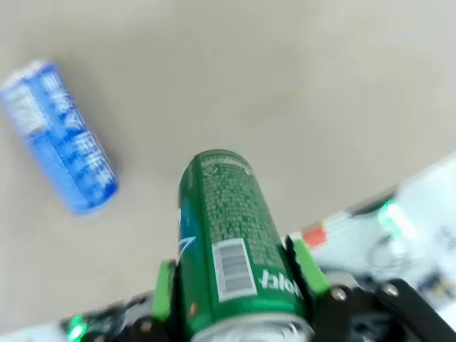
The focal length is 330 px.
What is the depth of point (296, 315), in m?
0.100
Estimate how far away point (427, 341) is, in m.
0.076
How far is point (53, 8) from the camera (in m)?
0.228
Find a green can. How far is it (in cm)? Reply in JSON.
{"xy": [225, 245], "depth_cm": 12.7}
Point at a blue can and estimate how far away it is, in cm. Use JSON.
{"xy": [60, 136], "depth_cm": 24.0}
